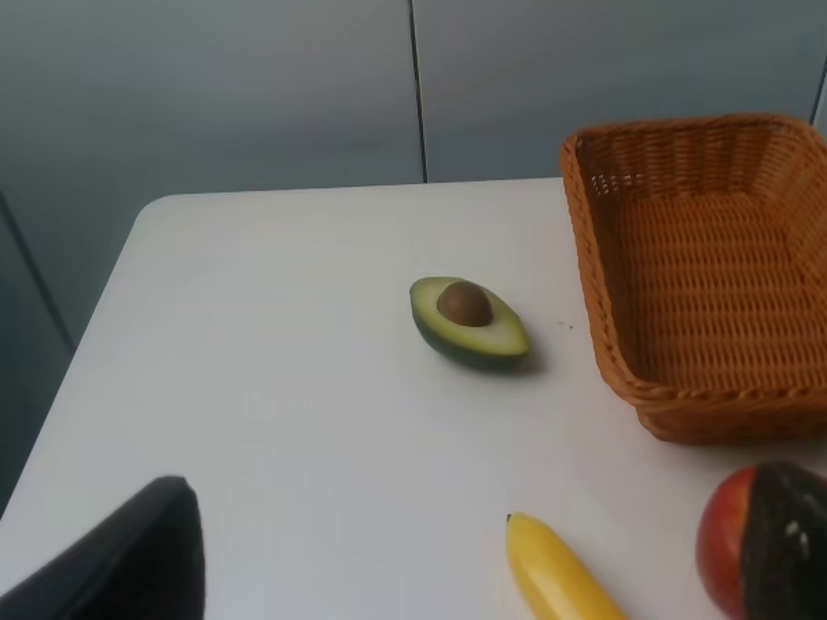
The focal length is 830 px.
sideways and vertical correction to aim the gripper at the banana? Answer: 0.053 metres to the right, then 0.219 metres down.
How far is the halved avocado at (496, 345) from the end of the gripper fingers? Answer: About 0.424 metres.
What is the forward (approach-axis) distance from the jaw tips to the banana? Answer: About 0.220 metres.
